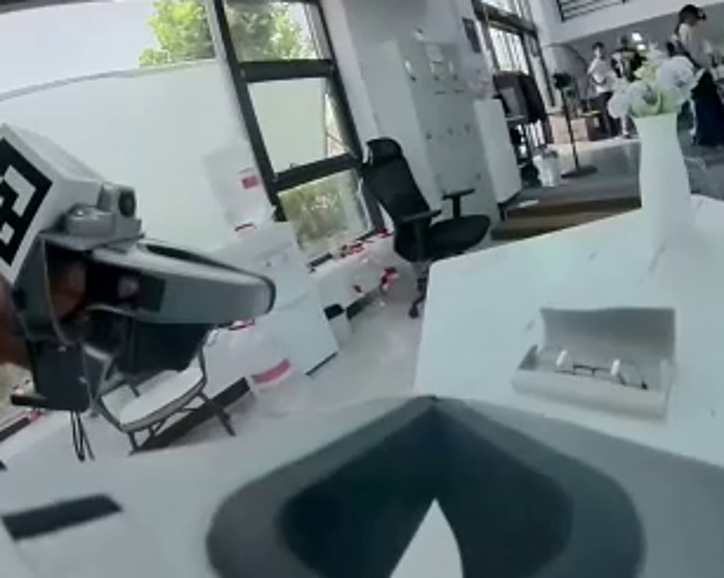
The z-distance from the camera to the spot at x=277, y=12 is 8 ft.
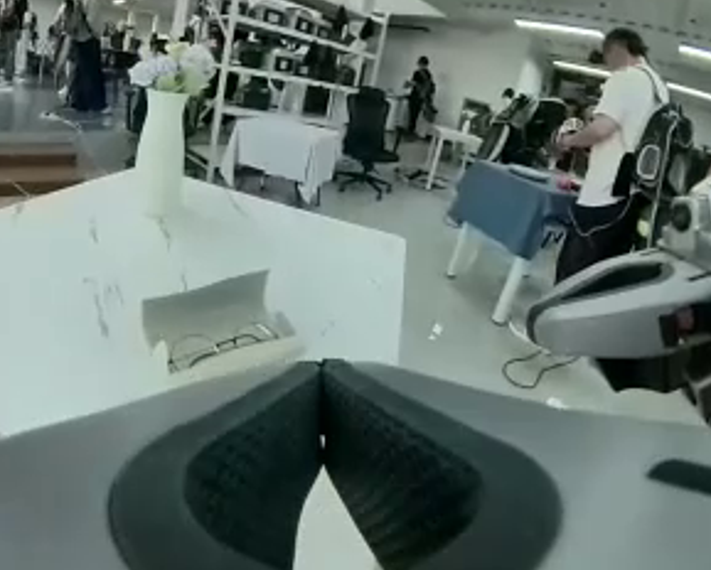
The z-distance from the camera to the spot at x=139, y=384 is 1 ft.
